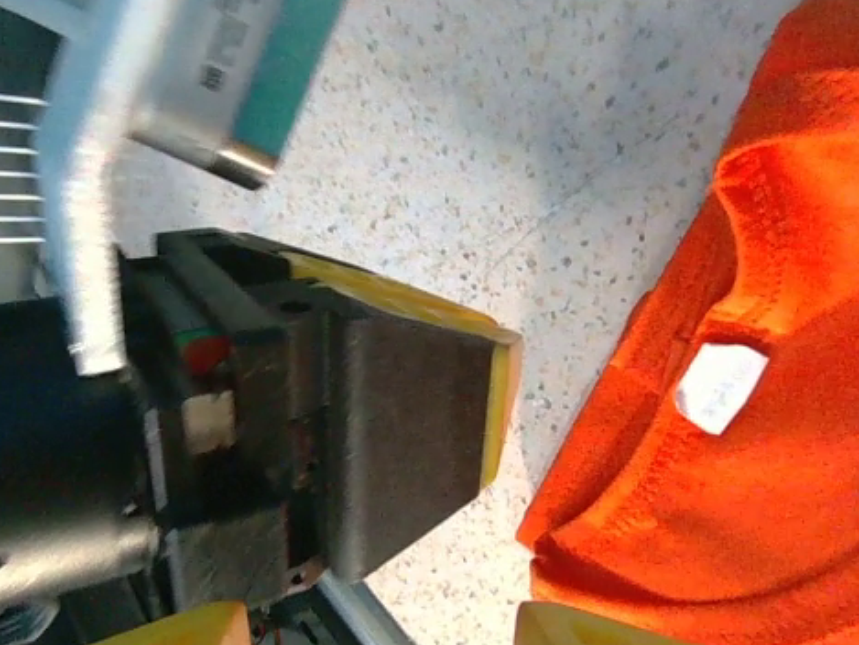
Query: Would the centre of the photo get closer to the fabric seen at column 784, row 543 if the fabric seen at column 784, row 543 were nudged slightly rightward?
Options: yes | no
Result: no
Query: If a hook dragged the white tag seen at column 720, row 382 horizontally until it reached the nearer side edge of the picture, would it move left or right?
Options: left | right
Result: right
